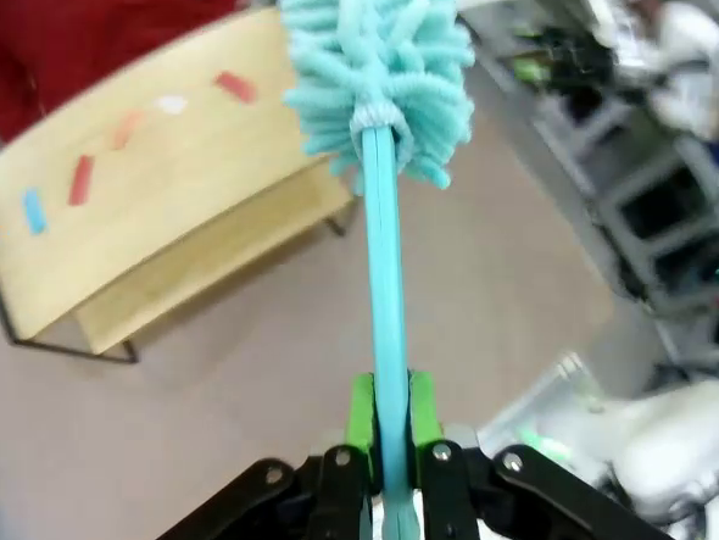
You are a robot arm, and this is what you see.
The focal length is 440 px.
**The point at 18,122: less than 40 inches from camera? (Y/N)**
Y.

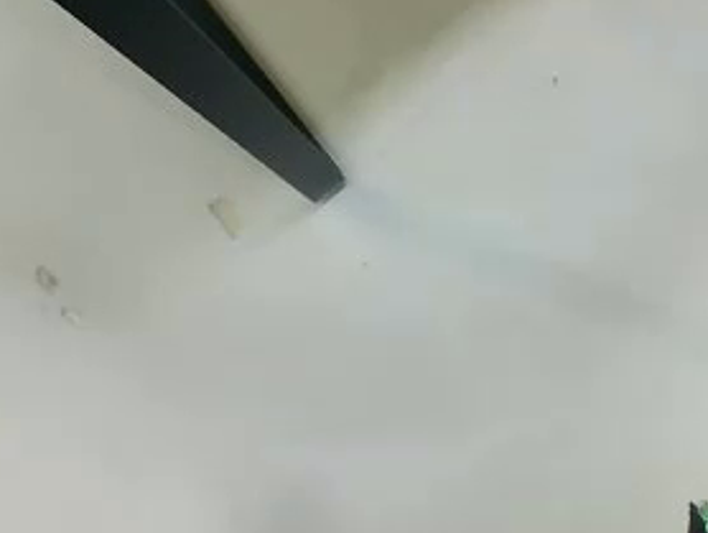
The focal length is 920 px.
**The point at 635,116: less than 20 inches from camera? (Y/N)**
Y.

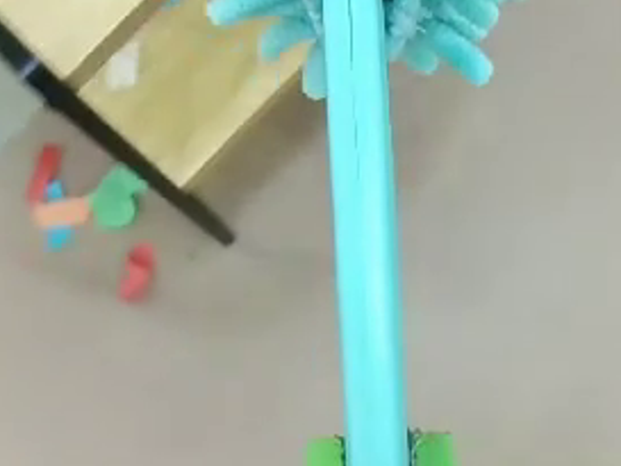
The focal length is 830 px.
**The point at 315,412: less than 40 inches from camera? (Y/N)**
Y.

